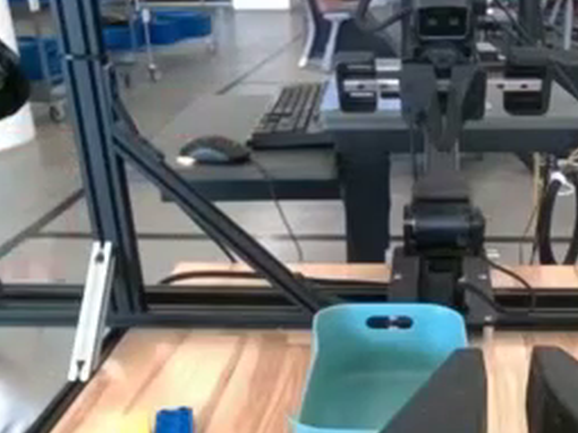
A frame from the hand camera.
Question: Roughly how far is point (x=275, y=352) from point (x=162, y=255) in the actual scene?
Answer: About 2.18 meters.

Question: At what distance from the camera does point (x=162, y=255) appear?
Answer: About 2.96 meters.

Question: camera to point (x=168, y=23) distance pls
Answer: About 5.44 meters.

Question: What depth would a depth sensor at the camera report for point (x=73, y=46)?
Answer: About 0.80 meters.

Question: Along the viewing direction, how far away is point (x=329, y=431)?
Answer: About 0.55 meters.

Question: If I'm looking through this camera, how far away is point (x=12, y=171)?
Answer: About 4.30 meters.

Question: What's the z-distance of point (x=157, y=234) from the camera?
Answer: About 3.16 meters.

